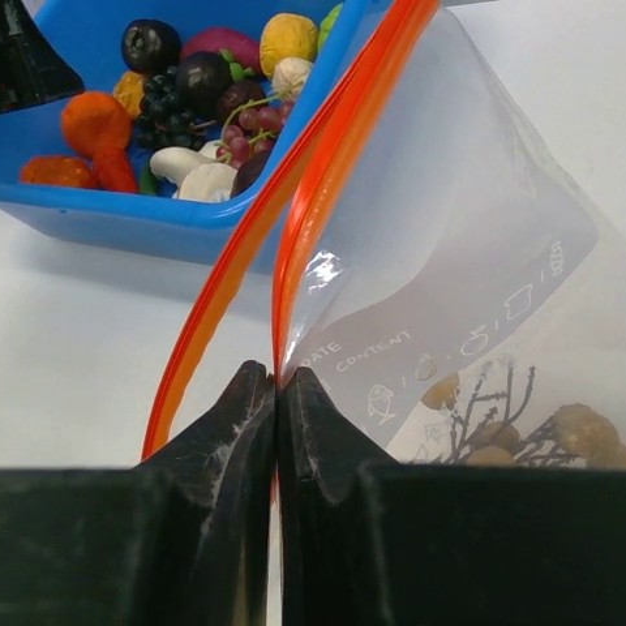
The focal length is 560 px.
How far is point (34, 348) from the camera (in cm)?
52.9
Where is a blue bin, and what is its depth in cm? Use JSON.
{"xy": [81, 29], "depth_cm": 60.4}
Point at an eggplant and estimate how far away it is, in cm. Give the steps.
Pixel: (150, 38)
Endpoints: (121, 47), (180, 47)
Span in pixels = 180 − 121 = 59 px
Real span ≈ 6.3 cm
Depth = focal length × real span / span in pixels = 560 × 6.3 / 59 = 59.8 cm
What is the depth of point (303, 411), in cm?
10.9
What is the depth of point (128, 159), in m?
0.586
